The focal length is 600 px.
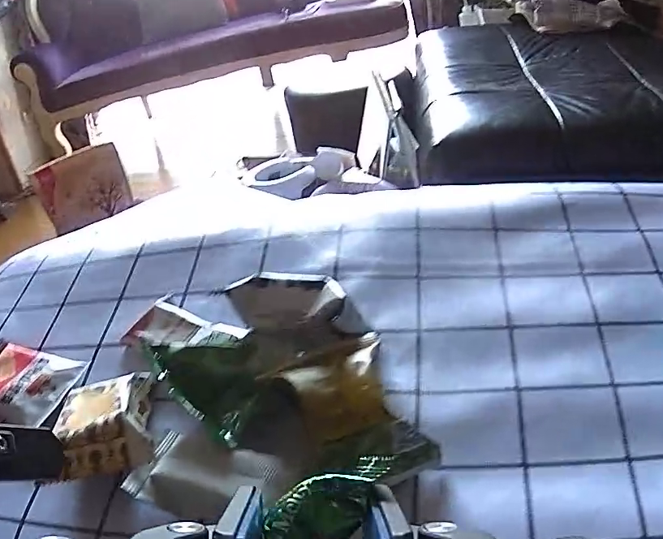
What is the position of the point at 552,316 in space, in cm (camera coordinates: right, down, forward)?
(9.7, 1.9, 25.8)

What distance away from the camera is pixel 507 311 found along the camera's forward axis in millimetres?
264

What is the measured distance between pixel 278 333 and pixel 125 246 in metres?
0.168

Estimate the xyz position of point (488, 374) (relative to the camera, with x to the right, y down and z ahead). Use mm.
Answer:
(63, 41, 239)

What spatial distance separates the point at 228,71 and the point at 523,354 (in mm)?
2219

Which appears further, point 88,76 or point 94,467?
point 88,76

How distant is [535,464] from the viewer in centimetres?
20.2

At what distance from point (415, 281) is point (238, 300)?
0.088 metres

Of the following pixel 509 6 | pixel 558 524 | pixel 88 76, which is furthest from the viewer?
pixel 88 76

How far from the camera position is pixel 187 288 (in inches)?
12.53

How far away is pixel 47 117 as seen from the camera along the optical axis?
2269mm

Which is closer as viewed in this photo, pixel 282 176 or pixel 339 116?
pixel 282 176

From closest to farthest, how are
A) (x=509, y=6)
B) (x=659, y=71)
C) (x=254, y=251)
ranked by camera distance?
(x=254, y=251), (x=659, y=71), (x=509, y=6)

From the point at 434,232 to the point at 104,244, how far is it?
205 mm

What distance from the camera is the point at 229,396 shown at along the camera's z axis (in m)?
0.225

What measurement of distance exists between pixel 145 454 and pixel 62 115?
7.871 feet

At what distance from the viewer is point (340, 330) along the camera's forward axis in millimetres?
236

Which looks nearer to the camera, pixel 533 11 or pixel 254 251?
pixel 254 251

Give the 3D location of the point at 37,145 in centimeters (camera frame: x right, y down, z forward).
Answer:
(-126.7, -57.8, 242.0)

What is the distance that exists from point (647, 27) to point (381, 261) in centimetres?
158.3

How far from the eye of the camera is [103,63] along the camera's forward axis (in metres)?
2.341

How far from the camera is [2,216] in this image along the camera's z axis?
215.2cm

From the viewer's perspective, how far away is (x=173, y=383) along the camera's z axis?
23.1 centimetres
